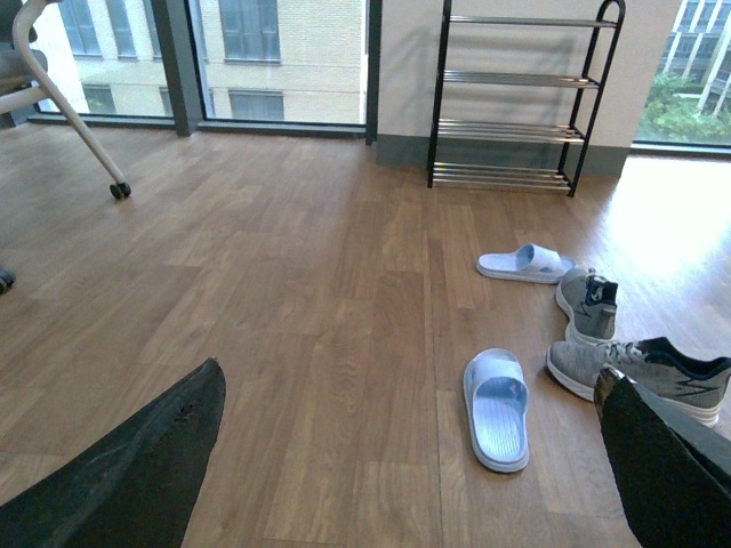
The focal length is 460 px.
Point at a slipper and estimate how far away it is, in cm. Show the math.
Pixel: (496, 407)
Edge pixels: (467, 411), (527, 410)
Apparent size = sqrt((527 - 467)^2 + (411 - 410)^2) = 60 px
Real size: about 9.7 cm
Depth = focal length * real size / apparent size = 460 * 9.7 / 60 = 74.4 cm
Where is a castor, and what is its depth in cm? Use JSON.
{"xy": [119, 190], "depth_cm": 148.8}
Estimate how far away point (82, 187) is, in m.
1.598
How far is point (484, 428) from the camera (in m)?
0.696
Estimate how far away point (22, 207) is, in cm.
145.2
